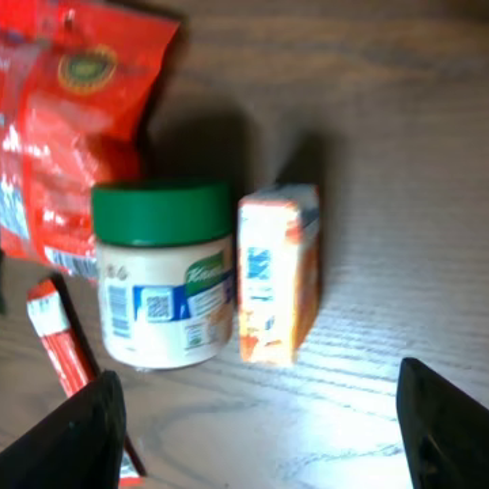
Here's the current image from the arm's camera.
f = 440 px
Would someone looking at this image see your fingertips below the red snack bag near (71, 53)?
Yes.
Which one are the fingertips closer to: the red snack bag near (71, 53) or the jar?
The jar — that one's closer.
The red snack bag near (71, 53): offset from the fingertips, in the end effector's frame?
Move the gripper 8.9 cm left, 6.6 cm up and 16.3 cm forward.
